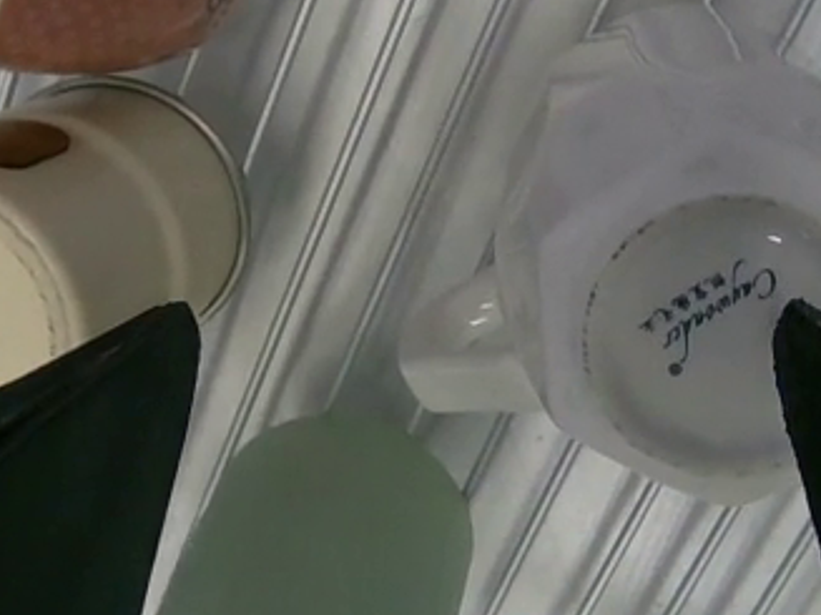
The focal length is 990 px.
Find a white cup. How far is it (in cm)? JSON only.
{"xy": [709, 252], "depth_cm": 14.8}
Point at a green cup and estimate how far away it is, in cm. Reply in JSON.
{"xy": [307, 603], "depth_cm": 21.8}
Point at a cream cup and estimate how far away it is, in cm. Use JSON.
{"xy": [6, 264], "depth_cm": 19.0}
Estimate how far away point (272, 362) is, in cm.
33.5
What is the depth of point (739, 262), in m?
0.148
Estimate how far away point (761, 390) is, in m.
0.152
